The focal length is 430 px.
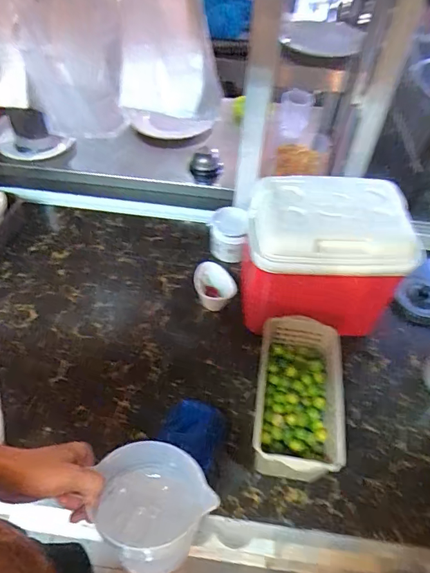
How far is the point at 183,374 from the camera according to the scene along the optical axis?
85.1cm

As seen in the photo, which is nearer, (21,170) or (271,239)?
(271,239)

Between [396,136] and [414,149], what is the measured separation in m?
0.084

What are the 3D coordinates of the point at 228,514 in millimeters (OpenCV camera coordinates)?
(21, 369, 690)

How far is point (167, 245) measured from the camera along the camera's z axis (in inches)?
42.39

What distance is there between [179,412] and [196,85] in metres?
0.589

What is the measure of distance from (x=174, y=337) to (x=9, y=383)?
32.9cm

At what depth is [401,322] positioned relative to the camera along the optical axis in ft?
3.211

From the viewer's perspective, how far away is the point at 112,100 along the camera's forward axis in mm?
839

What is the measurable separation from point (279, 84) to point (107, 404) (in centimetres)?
80.5

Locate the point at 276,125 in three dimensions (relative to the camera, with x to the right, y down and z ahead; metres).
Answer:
(0.202, -0.527, 1.401)

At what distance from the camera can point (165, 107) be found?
80.5 centimetres

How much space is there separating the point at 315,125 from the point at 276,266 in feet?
2.214

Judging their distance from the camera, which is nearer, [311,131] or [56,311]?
[56,311]

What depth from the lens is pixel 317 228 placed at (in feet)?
2.425

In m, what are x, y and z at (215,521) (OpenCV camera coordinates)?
(0.002, 0.387, 0.704)

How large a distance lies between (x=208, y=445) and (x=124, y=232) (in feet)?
1.926

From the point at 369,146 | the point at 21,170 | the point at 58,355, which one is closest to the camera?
the point at 58,355

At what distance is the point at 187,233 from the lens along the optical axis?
1088mm

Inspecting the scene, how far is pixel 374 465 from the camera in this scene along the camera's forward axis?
753 millimetres

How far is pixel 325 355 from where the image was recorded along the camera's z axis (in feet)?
2.597

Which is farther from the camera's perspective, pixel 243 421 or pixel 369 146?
pixel 369 146

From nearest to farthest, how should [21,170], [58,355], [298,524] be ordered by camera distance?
1. [298,524]
2. [58,355]
3. [21,170]
